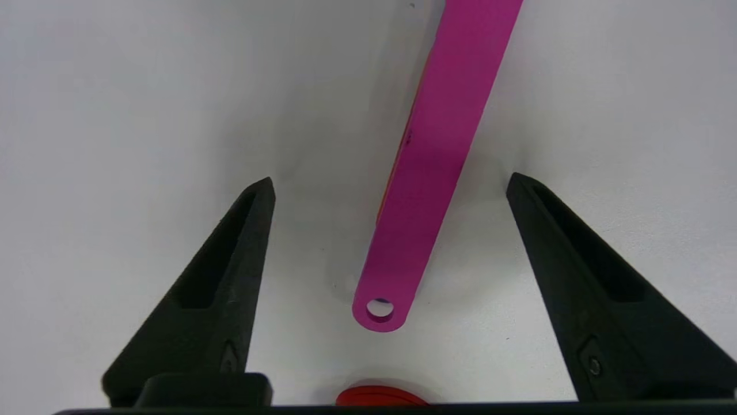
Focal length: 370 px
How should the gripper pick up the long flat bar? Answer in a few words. Grip gently across its long sides
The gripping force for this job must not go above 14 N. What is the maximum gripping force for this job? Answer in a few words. 14 N
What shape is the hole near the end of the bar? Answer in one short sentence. The hole is round.
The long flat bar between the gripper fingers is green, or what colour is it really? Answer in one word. Pink
Depth of point column 253, row 70 from the viewer? 12.2 cm
